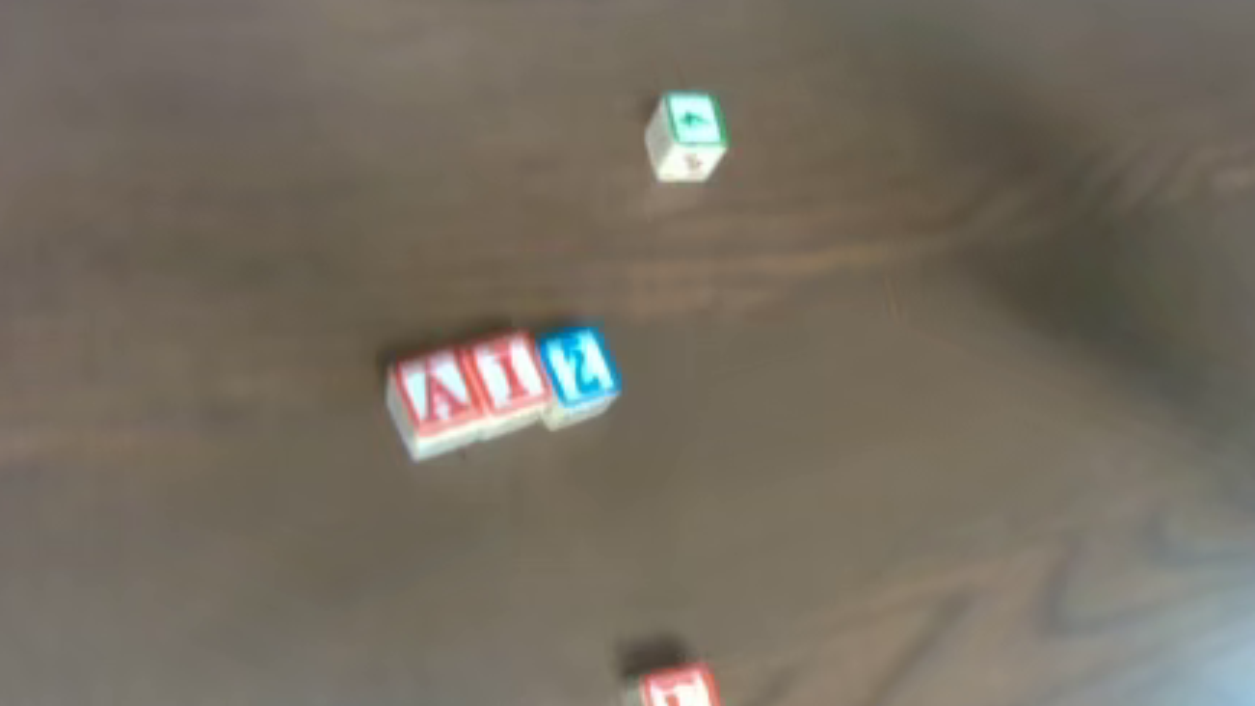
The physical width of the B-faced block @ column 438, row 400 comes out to 1.4 in.
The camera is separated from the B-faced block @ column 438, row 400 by 15.0 in.
